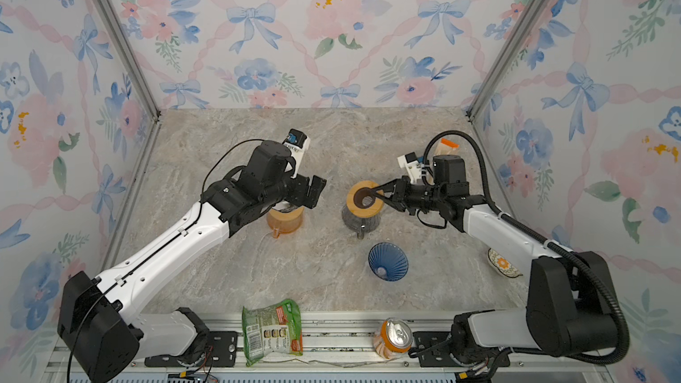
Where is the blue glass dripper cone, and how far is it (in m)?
(388, 263), 0.847 m
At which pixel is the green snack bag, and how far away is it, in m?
(274, 329), 0.751 m
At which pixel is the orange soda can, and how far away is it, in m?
(392, 331), 0.686 m
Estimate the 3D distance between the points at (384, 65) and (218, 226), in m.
0.845
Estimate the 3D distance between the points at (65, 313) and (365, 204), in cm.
64.4
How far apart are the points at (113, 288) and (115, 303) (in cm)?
2.0
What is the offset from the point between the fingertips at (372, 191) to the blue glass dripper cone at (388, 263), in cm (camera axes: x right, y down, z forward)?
3.6, 17.8, -1.6
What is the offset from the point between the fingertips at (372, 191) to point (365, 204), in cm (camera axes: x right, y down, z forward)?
-2.0, 3.2, -0.7
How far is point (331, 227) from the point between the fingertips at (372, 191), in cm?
17.2
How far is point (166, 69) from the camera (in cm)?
111.7
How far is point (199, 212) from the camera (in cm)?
50.7
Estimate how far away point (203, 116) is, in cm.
122.3
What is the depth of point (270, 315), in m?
0.780
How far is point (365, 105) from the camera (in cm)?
125.3
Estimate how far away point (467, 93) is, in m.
1.213
